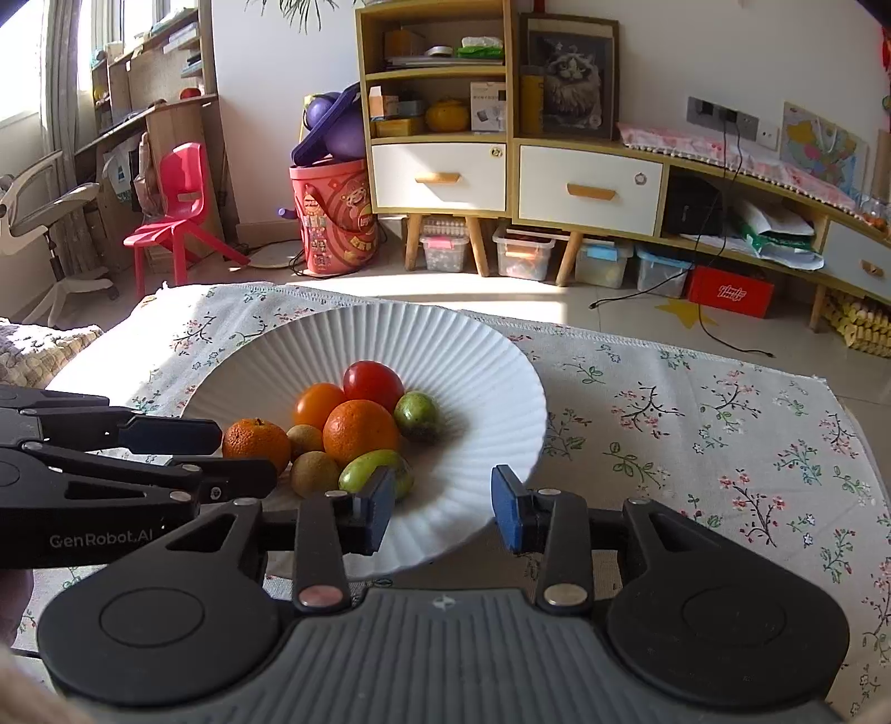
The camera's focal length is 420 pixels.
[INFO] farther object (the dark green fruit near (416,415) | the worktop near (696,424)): The worktop
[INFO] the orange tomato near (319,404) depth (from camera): 23 cm
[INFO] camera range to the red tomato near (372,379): 23 cm
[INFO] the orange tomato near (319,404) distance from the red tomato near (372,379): 3 cm
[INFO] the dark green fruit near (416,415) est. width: 3 cm
